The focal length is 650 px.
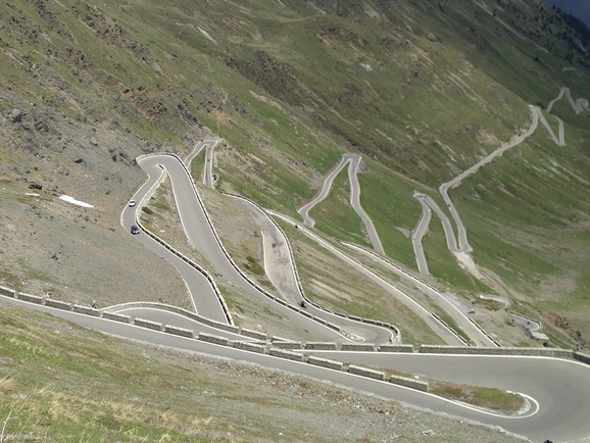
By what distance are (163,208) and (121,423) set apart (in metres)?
60.0

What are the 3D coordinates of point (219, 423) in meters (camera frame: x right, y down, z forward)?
(-2.62, 6.89, 22.56)

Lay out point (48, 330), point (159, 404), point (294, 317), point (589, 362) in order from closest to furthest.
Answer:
point (159, 404)
point (48, 330)
point (589, 362)
point (294, 317)

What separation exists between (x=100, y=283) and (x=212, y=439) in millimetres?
31438

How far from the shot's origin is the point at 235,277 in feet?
218

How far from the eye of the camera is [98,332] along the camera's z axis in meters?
36.5

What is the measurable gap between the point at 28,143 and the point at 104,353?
4698 cm

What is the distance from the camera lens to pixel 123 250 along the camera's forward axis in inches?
2245

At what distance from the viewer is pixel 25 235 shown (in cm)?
4856

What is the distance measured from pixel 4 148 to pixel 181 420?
53773mm

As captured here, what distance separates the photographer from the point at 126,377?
26636 mm

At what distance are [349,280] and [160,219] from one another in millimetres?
24360

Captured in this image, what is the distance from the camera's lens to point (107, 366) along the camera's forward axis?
27156 millimetres

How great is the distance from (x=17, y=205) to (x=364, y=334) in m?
34.1

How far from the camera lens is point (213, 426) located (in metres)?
22.0

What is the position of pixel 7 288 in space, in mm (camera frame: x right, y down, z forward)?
(-18396, 4310, 40299)

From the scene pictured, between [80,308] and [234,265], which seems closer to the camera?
[80,308]

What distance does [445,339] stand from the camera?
74.3 metres

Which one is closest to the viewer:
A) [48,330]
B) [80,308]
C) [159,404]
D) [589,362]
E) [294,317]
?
[159,404]

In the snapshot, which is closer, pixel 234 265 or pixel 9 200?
pixel 9 200

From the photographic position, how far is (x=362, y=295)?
7720 centimetres

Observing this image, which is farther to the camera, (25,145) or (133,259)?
(25,145)

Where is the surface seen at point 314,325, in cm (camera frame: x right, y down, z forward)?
(169, 947, 6085)
